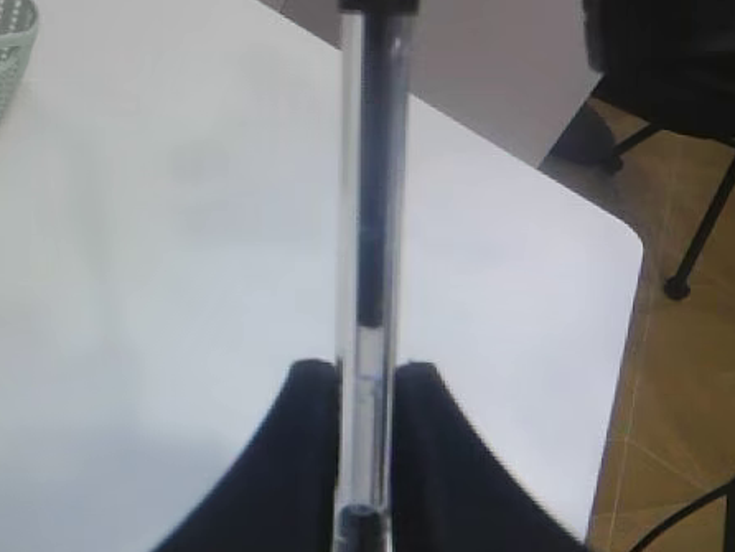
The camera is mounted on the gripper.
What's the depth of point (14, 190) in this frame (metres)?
~0.460 m
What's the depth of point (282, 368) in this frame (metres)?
~0.452 m
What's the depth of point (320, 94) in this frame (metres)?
~0.674 m
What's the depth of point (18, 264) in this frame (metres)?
~0.426 m
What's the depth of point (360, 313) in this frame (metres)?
~0.111 m
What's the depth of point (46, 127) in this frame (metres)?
~0.507 m
